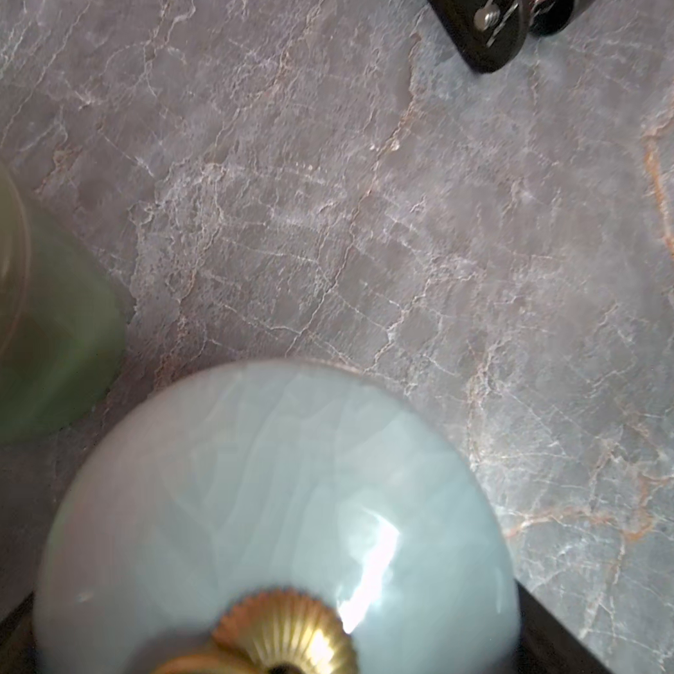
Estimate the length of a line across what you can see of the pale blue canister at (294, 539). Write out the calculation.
True span: about 7.6 cm
Edge pixels: (47, 539), (504, 539)
Span in the image = 504 - 47 = 457 px
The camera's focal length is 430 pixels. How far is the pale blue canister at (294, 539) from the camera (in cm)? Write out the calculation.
Depth = focal length * true span / span in the image = 430 * 7.6 / 457 = 7.2 cm
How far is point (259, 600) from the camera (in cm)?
6.2
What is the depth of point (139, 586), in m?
0.063
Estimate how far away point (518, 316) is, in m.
0.189
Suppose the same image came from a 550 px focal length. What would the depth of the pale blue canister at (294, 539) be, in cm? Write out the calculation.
Depth = focal length * true span / span in the image = 550 * 7.6 / 457 = 9.1 cm
